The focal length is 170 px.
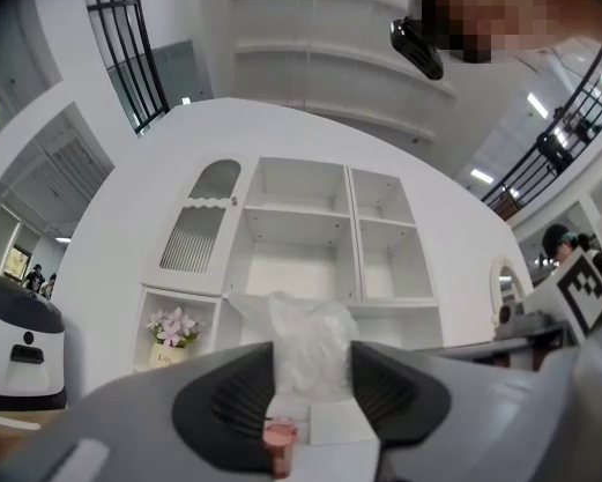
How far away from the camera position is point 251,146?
4.047ft

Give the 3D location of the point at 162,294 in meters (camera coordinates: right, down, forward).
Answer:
(-0.423, 0.153, 0.436)

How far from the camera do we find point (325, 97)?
368.5 centimetres

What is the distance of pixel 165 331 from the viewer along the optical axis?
0.39 meters

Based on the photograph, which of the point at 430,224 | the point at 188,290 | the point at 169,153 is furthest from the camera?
the point at 169,153

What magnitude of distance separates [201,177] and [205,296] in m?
0.51

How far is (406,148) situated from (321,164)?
16.287 feet

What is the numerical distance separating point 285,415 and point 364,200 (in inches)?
42.36

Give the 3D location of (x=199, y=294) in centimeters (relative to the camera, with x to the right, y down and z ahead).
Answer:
(-29.2, 14.8, 44.5)

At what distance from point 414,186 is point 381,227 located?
84.5cm

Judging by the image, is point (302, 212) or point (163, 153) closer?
point (302, 212)

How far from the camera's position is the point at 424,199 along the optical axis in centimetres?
112.1

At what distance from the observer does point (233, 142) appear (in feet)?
4.11

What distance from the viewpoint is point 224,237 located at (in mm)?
532

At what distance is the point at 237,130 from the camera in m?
1.37

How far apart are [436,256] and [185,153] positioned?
6.238ft

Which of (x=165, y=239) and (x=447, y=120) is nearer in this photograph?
(x=165, y=239)

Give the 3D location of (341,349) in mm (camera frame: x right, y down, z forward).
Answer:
(21, 58, 81)

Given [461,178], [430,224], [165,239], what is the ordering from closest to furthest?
[165,239] → [430,224] → [461,178]

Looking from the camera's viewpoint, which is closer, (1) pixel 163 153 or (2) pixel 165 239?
(2) pixel 165 239

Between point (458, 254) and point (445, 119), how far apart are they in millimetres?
5206

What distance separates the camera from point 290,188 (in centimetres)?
92.7

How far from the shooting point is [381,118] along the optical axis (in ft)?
12.96
